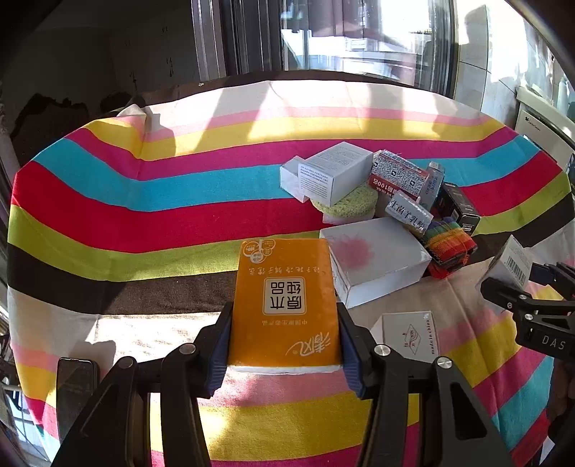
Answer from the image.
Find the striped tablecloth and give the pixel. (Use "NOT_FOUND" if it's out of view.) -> column 143, row 200
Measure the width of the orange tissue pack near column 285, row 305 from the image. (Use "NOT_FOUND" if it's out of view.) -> 5.0 cm, roughly.
